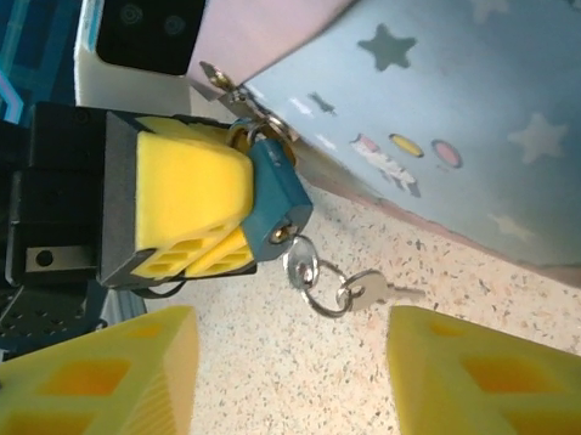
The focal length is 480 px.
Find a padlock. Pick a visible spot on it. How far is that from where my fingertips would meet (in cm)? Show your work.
Where the fingertips would meet: at (292, 329), depth ≈ 9.3 cm
Padlock: at (281, 188), depth ≈ 12.3 cm
Ahead = object depth - fingertip depth = 12.3 - 9.3 = 3.0 cm
Right of the fingertips ≈ -0.2 cm
Down from the fingertips ≈ -2.5 cm
Distance = √(ahead² + right² + down²) = √(3.0² + (-0.2)² + (-2.5)²) = 3.9 cm
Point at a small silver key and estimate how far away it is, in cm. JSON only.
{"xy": [298, 264], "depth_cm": 12.3}
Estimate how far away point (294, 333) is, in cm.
29.3
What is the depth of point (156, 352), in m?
0.07
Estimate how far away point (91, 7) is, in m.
0.18
